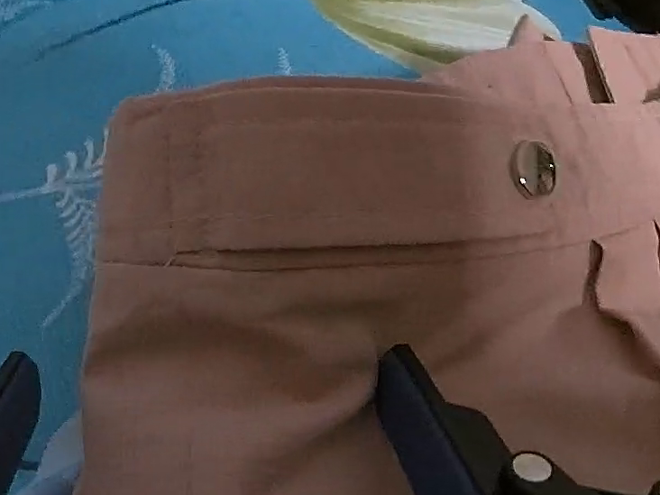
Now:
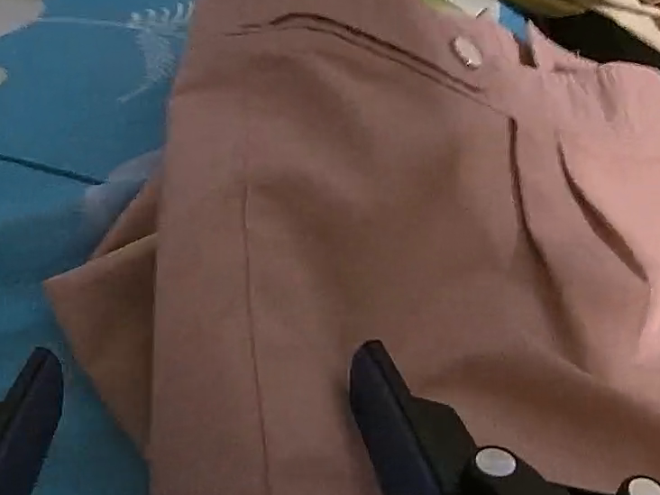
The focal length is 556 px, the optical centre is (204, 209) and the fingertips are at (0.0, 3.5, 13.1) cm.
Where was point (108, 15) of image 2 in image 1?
[19, 180]
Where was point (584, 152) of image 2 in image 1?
out of view
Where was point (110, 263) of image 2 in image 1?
out of view
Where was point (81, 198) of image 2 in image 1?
out of view
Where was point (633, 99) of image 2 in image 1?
out of view
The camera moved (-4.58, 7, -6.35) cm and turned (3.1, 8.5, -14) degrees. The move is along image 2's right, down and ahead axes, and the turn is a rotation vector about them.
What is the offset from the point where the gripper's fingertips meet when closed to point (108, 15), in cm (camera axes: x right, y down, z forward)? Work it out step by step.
Match in image 1: (19, 180)
Lens distortion: small
With the camera's turn undone = (19, 180) rotated by (-3.1, -8.5, 14) degrees = (-67, 152)
Parallax in x = -67 - 108 = -175 px
Pixels from centre = -67 - 204 = -271 px
Depth = (focal length * move right - pixels from centre * move ahead) / parallax = (556 * (-4.58) - (-271) * (-6.35)) / (-175) = (-2546.48 - 1720.85) / (-175) = -4267.33 / (-175) = 24.4 cm
Right of the camera ~ -4.4 cm
Down from the camera ~ -9.0 cm
Offset = (right, down, depth) - fingertips = (-4.4, -9.0, 24.4) - (0.0, 3.5, 13.1) = (-4.4, -12.5, 11.3) cm
Between the fingers? no
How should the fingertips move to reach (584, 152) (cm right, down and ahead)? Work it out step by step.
Match in image 1: out of view, so can't triangulate
Depth ~ 18.8 cm
Right of the camera ~ 15.6 cm
Down from the camera ~ -2.3 cm
Offset = (right, down, depth) - fingertips = (15.6, -2.3, 18.8) - (0.0, 3.5, 13.1) = (15.6, -5.8, 5.7) cm
Between the fingers? no
